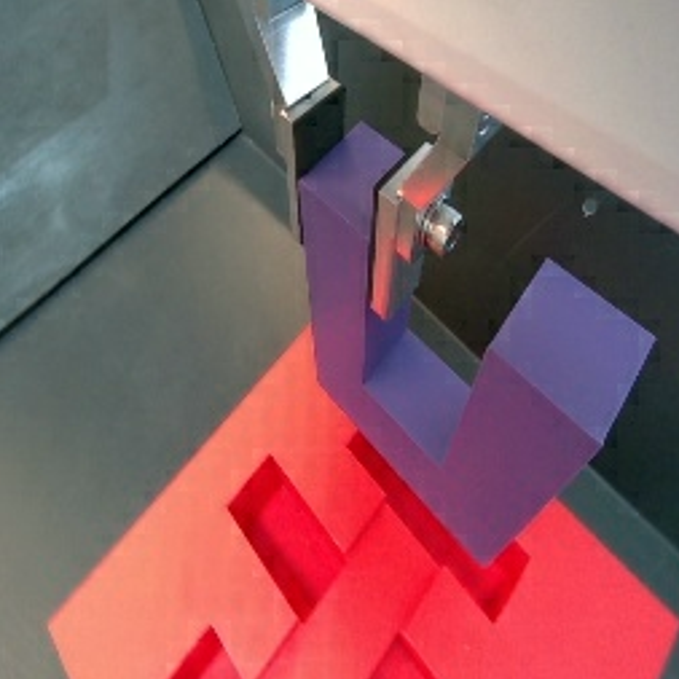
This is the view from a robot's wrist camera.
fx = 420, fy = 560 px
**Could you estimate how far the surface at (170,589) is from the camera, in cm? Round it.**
Its depth is about 22cm.

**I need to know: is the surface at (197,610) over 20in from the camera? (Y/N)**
N

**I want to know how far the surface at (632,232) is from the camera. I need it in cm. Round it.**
Its depth is about 22cm.

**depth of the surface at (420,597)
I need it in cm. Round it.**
About 23cm.

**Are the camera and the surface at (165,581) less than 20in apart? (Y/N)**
Y

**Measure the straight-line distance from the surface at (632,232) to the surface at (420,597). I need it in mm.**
184mm or so.

